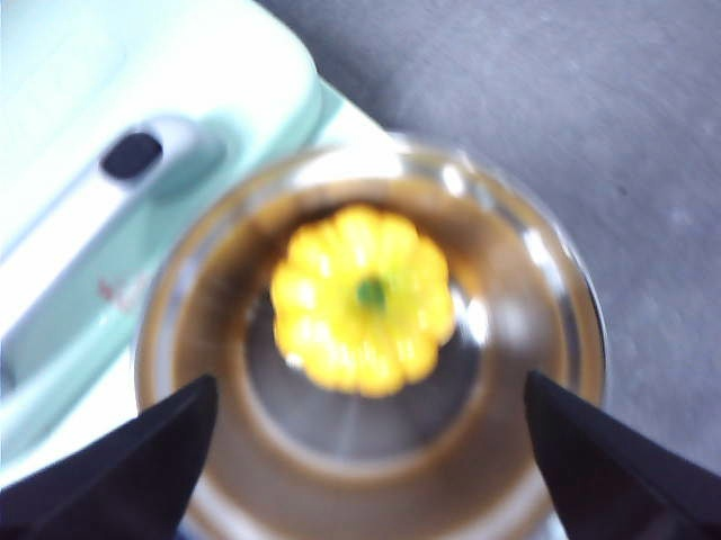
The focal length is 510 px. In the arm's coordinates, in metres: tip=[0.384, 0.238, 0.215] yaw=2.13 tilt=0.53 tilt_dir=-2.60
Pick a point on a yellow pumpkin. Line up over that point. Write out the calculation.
Yellow pumpkin: at (364, 297)
Where the gripper would land: (367, 374)
Error right in the image ≈ -0.003 m
Error up in the image ≈ 0.030 m
Image right, in the arm's axes = (cos(yaw), sin(yaw)) = (cos(2.13), sin(2.13)) = (-0.531, 0.848)
Image up, in the arm's axes = (-sin(yaw), cos(yaw)) = (-0.848, -0.531)
Move = error right × image right + error up × image up = -0.003 × (-0.531, 0.848) + 0.030 × (-0.848, -0.531) = (-0.024, -0.018) m
Target = tip + move = (0.384, 0.238) + (-0.024, -0.018) = (0.360, 0.220) m
Length of the move = √((-0.024)² + (-0.018)²) = 0.030 m
Lined up before moving (within 0.02 m)? 0.030 ≥ 0.02, so no
